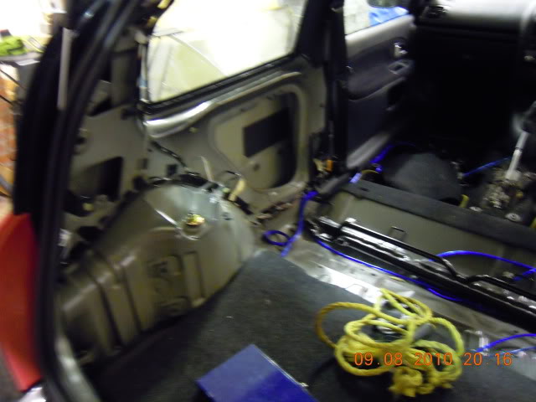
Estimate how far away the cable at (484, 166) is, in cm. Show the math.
Edge pixels: (460, 177), (509, 158)
True span ≈ 25.8 cm
Span in the image = sqrt((509 - 460)^2 + (177 - 158)^2) = 53 px
Focal length ≈ 430 px
Distance from the camera = focal length * true span / span in the image = 430 * 25.8 / 53 = 209.3 cm
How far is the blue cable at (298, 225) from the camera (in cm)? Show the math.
Edge pixels: (316, 191), (273, 245)
True span ≈ 23.7 cm
Span in the image = sqrt((316 - 273)^2 + (245 - 191)^2) = 69 px
Distance from the camera = focal length * true span / span in the image = 430 * 23.7 / 69 = 147.7 cm
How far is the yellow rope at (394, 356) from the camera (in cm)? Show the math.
Edge pixels: (321, 308), (461, 373)
True span ≈ 35.3 cm
Span in the image = sqrt((461 - 321)^2 + (373 - 308)^2) = 154 px
Distance from the camera = focal length * true span / span in the image = 430 * 35.3 / 154 = 98.6 cm
